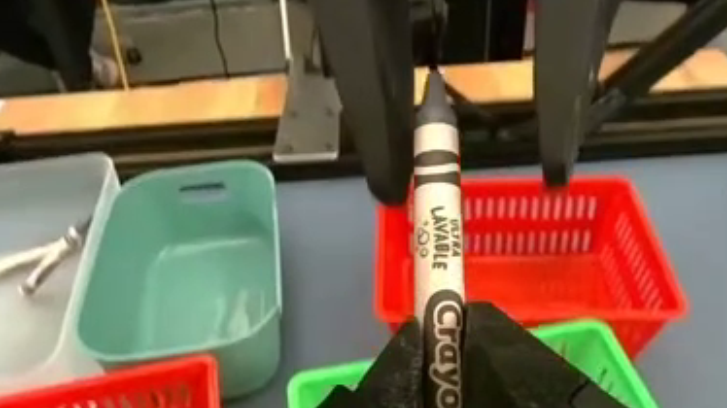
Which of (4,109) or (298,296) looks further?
(4,109)

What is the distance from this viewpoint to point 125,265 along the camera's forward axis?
1.266 ft

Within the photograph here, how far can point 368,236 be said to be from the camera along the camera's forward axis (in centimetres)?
43.4

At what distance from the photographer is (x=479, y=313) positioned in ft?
0.33

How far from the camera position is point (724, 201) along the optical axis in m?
0.44

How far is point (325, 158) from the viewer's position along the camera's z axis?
0.48m

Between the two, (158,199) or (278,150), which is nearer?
(158,199)

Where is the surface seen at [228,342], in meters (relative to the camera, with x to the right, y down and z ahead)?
(-0.064, 0.066, 0.298)

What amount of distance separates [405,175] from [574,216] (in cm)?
30.1

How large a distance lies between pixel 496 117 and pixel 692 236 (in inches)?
6.72

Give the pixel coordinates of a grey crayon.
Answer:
(434, 222)

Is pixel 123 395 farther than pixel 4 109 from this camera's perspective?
No

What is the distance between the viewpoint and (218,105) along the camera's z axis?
58.6cm

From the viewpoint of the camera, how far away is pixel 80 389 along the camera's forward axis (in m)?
0.28

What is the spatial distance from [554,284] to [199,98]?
0.38 metres

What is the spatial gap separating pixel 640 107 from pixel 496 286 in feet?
0.74

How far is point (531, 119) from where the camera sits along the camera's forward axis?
50.3cm

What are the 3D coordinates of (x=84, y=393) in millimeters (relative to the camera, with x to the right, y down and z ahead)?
(-129, 88, 285)
